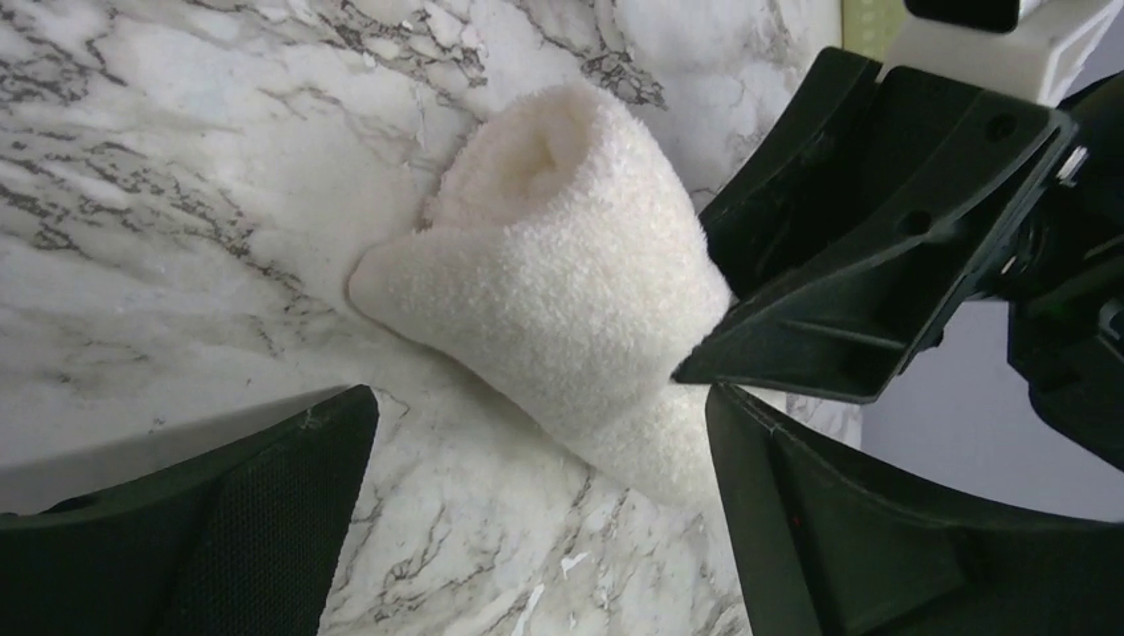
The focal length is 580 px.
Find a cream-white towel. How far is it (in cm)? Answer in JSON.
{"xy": [556, 284], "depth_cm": 13.2}
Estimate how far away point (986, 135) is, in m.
0.16
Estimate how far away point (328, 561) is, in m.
0.12
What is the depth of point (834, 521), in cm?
8.1
